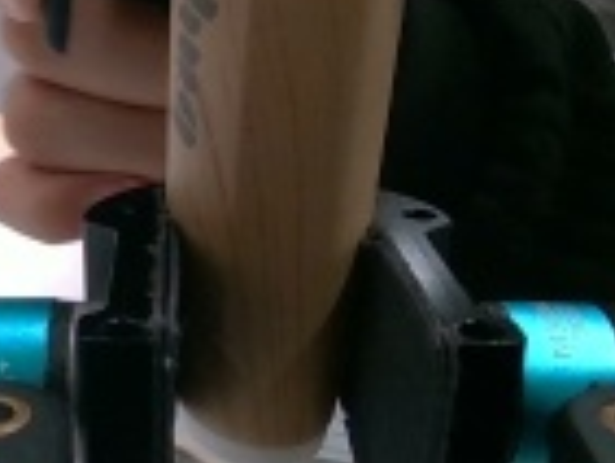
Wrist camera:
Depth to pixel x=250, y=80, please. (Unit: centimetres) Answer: Pixel x=250, y=80 sits about 8.4 cm away.
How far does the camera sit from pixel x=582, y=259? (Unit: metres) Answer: The depth is 0.259 m.
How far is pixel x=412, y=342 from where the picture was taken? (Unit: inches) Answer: The camera is 3.3 in from pixel x=412, y=342.
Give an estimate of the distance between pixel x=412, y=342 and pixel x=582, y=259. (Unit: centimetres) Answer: About 18.6 cm, straight-line.
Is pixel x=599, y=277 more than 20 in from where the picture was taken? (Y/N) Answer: N
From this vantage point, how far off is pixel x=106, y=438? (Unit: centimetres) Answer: The depth is 7.7 cm.
